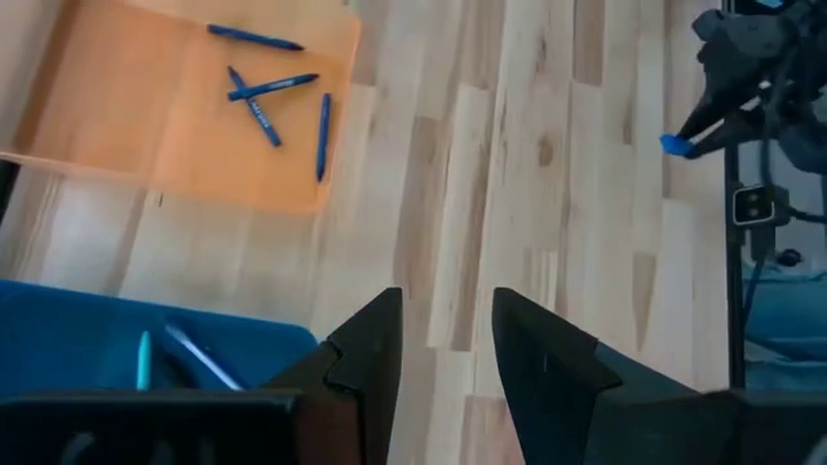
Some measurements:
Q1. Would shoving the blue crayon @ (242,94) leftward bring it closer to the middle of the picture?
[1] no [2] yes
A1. 1

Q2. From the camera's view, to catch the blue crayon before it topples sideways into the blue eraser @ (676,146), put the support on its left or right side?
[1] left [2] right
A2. 2

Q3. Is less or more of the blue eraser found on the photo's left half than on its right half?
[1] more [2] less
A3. 2

